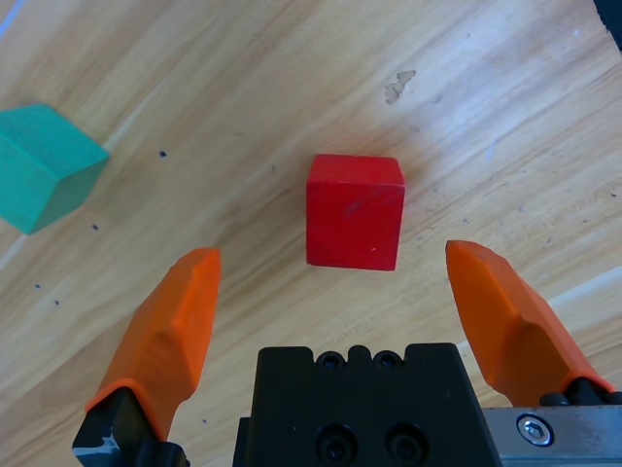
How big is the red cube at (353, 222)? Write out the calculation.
Physical size ≈ 5.3 cm
Edge pixels: (351, 267), (357, 156)
Size in pixels = √((357 - 351)² + (267 - 156)²) = 111 px
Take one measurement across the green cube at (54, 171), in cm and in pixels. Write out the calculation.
Physical size ≈ 5.6 cm
Edge pixels: (54, 110), (54, 220)
Size in pixels = 220 - 110 = 110 px
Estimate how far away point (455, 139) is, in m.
0.18
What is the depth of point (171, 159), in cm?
20.0
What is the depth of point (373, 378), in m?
0.07
